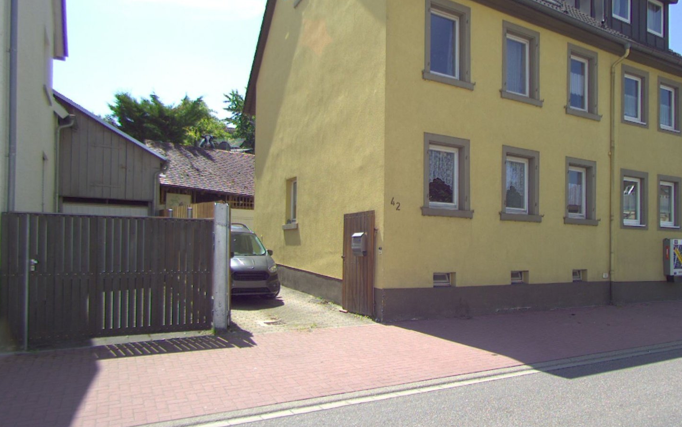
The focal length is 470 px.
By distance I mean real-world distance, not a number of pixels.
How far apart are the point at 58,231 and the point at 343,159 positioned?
558 centimetres

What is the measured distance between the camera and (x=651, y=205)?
13029 mm

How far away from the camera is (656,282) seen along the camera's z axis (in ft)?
42.6

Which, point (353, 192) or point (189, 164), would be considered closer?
point (353, 192)

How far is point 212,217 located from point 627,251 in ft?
36.6

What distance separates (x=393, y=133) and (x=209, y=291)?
4.43 m

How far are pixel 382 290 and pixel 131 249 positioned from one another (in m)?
4.31

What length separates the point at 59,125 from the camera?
14.3 metres

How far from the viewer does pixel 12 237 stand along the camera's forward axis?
6526mm

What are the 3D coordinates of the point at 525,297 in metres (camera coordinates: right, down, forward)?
(4.30, 1.87, 10.54)

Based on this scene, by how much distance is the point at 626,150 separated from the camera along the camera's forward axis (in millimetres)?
12643

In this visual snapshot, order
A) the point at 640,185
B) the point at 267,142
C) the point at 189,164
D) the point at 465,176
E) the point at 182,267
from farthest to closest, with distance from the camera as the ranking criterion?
the point at 189,164 > the point at 267,142 > the point at 640,185 > the point at 465,176 > the point at 182,267

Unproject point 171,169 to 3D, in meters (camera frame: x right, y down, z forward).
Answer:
(-6.61, -1.65, 19.15)

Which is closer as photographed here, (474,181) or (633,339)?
(633,339)

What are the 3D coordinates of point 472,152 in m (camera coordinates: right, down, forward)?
(2.87, -1.28, 10.05)

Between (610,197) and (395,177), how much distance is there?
688cm

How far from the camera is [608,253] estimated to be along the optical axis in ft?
39.3

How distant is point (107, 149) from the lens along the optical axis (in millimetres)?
14792

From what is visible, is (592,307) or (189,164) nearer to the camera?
(592,307)

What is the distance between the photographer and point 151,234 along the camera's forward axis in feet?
23.8

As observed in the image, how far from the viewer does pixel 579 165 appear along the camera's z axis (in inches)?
470

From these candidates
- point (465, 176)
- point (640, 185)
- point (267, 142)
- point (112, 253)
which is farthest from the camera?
point (267, 142)

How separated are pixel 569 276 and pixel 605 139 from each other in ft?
12.3
